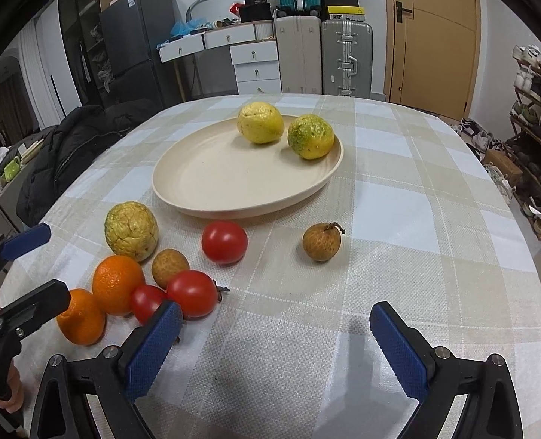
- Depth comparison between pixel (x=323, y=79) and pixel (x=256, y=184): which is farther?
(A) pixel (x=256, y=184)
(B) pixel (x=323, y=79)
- (B)
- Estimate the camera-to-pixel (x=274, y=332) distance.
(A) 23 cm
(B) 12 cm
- (B)
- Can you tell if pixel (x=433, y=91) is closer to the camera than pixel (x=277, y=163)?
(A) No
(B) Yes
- (A)
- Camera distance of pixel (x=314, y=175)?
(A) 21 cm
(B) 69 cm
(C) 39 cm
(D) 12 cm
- (A)
